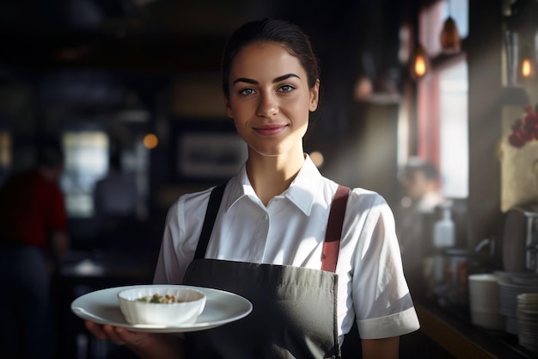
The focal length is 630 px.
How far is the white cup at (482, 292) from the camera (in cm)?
218.0
